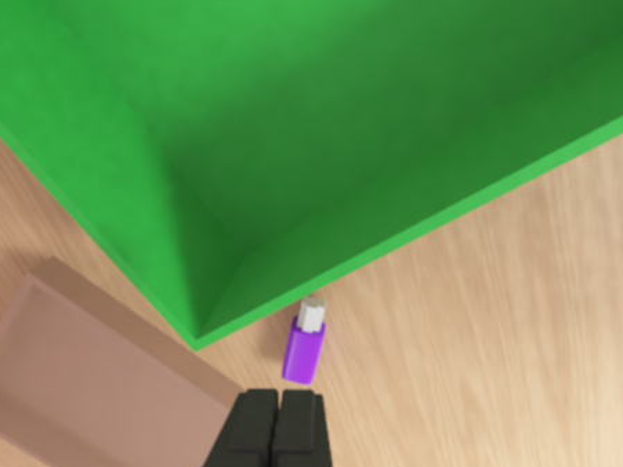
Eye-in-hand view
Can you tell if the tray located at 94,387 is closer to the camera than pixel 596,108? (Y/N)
N
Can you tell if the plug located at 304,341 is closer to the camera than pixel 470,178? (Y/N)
N
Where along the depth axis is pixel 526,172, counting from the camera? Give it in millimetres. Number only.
103
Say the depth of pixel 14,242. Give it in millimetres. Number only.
218
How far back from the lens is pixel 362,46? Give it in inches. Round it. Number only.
6
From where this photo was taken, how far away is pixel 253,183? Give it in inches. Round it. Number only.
7
